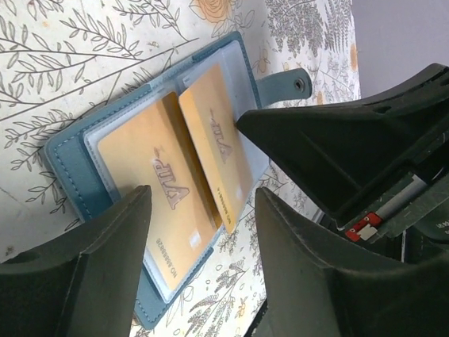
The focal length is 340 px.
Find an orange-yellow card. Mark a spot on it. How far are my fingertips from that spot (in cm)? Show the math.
Where the fingertips would meet: at (203, 193), depth ~ 14.9 cm
Orange-yellow card: at (203, 99), depth ~ 18.1 cm
Forward = object depth - fingertip depth = 18.1 - 14.9 = 3.2 cm
Right of the fingertips ~ -0.1 cm
Down from the fingertips ~ -4.6 cm
Straight-line distance = sqrt(forward**2 + right**2 + down**2) = sqrt(3.2**2 + (-0.1)**2 + (-4.6)**2) = 5.6 cm
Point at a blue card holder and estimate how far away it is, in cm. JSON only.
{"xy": [282, 86], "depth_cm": 24.1}
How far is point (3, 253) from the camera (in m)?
0.114
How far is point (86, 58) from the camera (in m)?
0.139
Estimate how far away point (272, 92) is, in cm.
24.7
